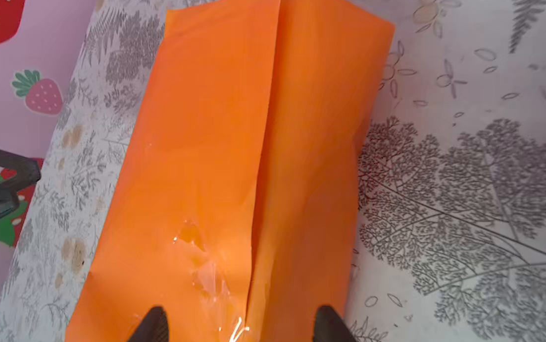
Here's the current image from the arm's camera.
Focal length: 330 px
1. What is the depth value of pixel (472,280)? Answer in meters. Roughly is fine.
0.17 m
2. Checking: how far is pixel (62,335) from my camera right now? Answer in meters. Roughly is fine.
0.39 m
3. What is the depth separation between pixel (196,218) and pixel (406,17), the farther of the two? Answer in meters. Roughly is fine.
0.04 m
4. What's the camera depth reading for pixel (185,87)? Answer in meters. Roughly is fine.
0.19 m
